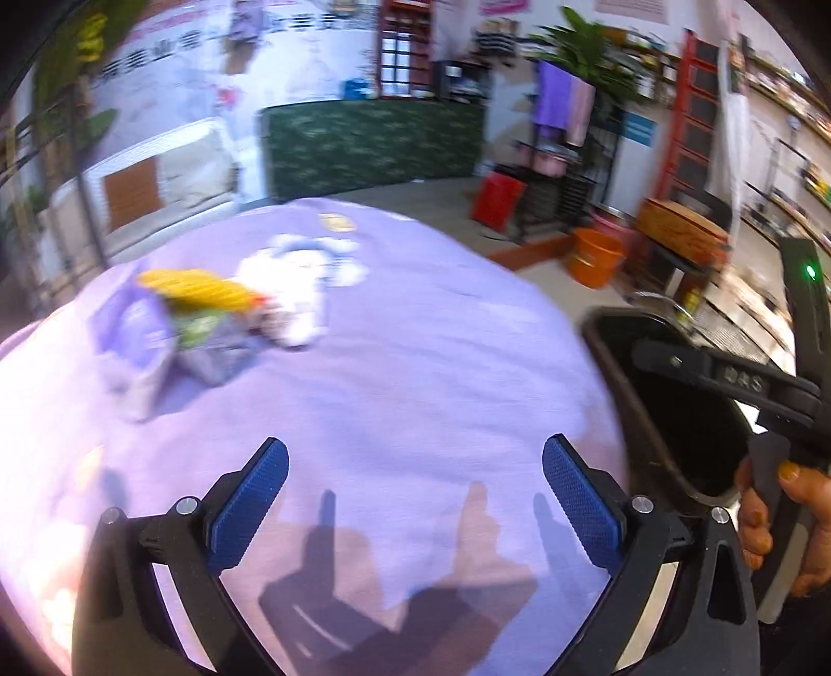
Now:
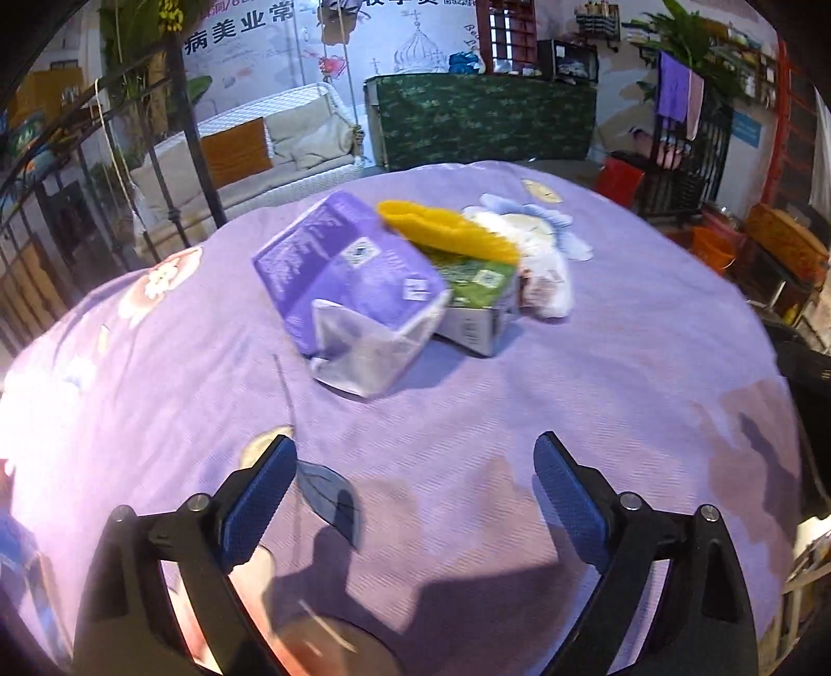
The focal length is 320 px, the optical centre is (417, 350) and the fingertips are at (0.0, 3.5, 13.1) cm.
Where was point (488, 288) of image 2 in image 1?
[203, 332]
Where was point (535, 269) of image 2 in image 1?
[284, 304]
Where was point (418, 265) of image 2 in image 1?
[162, 320]
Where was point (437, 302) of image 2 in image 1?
[170, 347]
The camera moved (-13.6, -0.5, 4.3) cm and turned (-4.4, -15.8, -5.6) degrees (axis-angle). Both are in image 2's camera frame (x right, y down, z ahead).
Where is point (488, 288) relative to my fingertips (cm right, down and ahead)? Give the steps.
Match in image 1: (203, 332)
Lens distortion: too large to triangulate
Estimated depth ~ 18.3 cm
Right of the camera = (x - centre x) * depth / focal length = (488 - 417) * 18.3 / 320 = 4.1 cm
Down from the camera = (y - centre y) * depth / focal length = (288 - 350) * 18.3 / 320 = -3.5 cm
From the fingertips = (right, down, depth) - fingertips = (4.1, -3.5, 18.3) - (0.0, 3.5, 13.1) = (4.1, -7.0, 5.2) cm
Between the fingers? no
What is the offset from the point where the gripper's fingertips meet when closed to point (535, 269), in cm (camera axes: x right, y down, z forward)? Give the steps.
Match in image 1: (284, 304)
Lens distortion: too large to triangulate
Estimated depth ~ 24.6 cm
Right of the camera ~ 9.7 cm
Down from the camera ~ -6.6 cm
From the fingertips = (right, down, depth) - fingertips = (9.7, -6.6, 24.6) - (0.0, 3.5, 13.1) = (9.7, -10.1, 11.5) cm
Between the fingers? no
